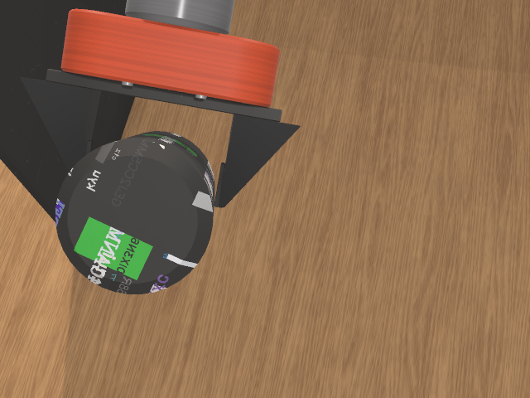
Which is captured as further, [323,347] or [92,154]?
[323,347]

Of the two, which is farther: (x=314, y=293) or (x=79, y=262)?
(x=314, y=293)

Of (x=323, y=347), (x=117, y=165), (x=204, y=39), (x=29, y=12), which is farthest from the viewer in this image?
(x=323, y=347)

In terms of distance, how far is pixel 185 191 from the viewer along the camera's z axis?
28.4cm

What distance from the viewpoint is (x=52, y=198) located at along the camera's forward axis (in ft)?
4.225

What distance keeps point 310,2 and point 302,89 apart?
0.802 feet

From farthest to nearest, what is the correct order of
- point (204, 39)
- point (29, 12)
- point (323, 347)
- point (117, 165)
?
1. point (323, 347)
2. point (29, 12)
3. point (204, 39)
4. point (117, 165)

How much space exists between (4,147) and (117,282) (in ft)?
2.941

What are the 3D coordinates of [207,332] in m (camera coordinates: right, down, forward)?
(-0.108, 0.249, 1.351)

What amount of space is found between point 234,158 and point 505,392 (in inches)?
41.98

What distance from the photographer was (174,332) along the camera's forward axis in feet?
4.452

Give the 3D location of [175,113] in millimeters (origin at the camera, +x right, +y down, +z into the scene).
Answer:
(-194, -187, 1574)

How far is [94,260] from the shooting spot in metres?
0.285

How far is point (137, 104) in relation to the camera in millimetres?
1594

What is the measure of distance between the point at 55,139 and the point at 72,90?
0.085 feet

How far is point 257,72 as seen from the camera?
33.1 centimetres

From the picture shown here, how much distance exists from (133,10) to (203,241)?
0.374ft

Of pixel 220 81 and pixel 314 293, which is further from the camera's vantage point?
pixel 314 293

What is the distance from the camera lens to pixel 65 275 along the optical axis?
1.430 m

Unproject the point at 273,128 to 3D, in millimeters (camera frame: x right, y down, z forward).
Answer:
(4, -33, 338)

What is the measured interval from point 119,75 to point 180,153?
59 mm

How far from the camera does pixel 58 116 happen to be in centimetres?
33.4

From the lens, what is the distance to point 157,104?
1.590m
